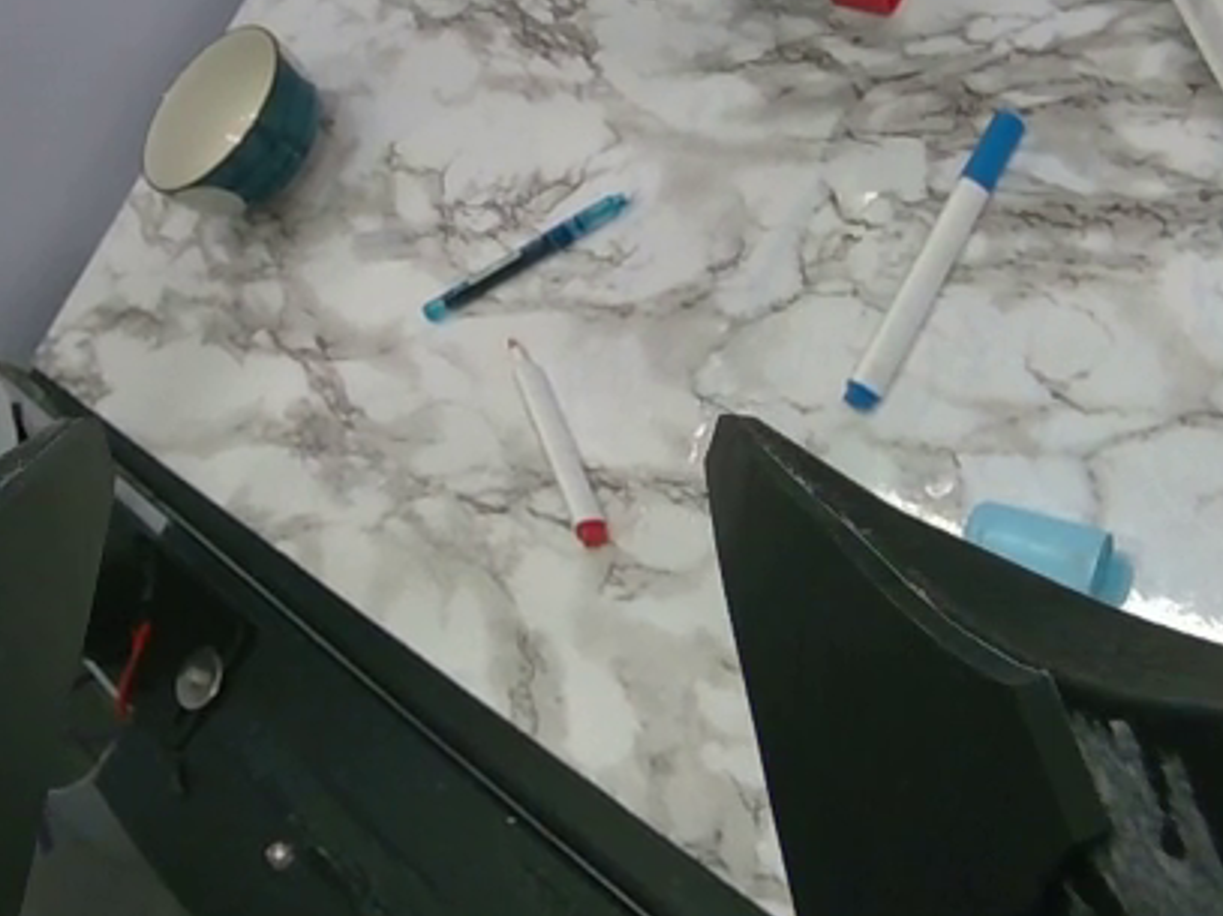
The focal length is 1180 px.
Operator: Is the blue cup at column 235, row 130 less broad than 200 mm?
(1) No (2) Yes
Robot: (2) Yes
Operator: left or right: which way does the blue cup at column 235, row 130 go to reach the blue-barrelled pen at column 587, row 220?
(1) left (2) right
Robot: (2) right
